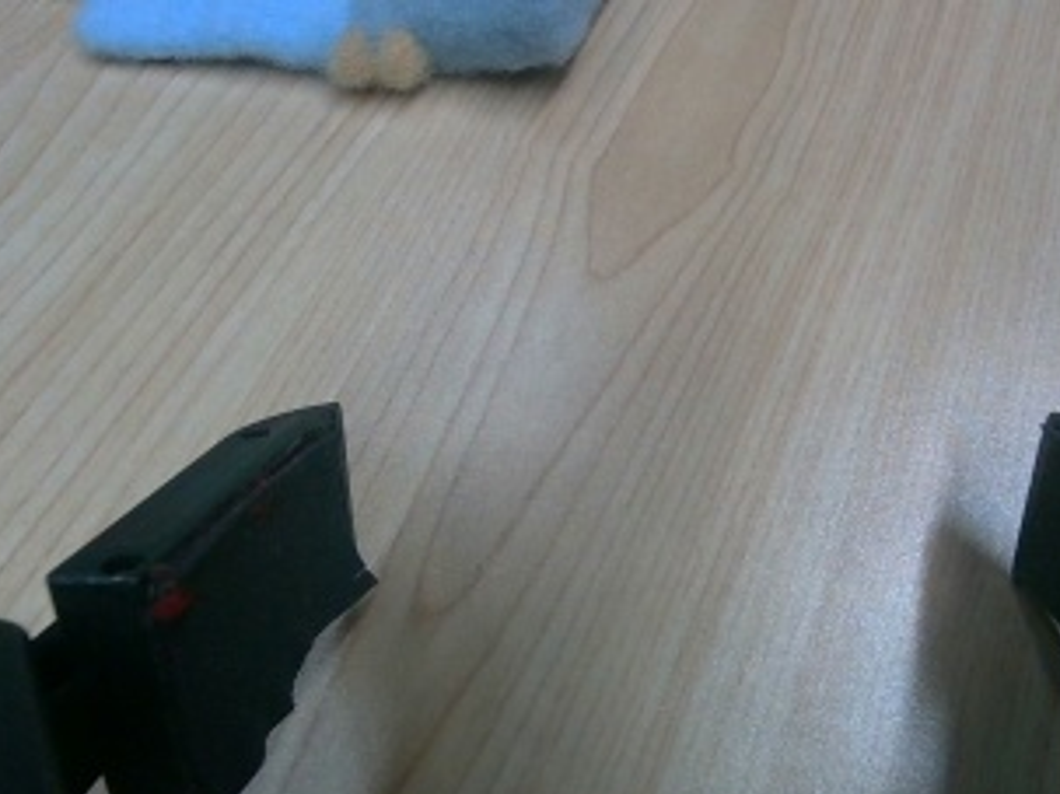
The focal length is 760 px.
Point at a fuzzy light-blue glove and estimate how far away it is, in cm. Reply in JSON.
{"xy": [372, 43], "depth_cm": 14.2}
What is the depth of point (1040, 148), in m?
0.14
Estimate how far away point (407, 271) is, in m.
0.13
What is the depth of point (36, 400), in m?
0.12
